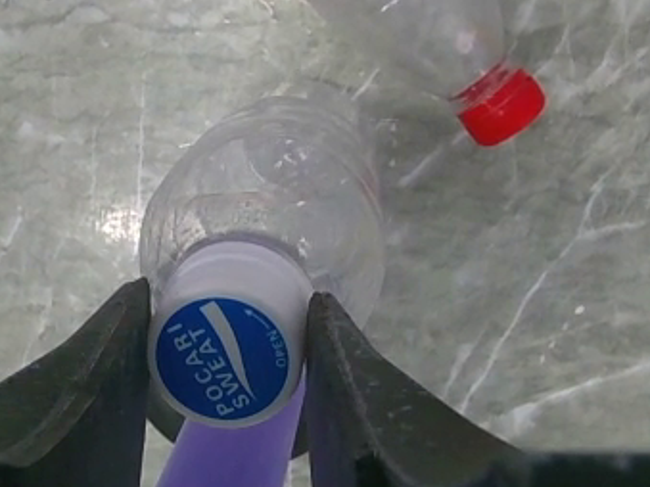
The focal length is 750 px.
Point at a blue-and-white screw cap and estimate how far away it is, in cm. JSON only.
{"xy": [227, 330], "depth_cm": 13.6}
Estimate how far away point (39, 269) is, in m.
0.376
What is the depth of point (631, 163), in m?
0.327
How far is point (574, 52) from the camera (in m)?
0.318
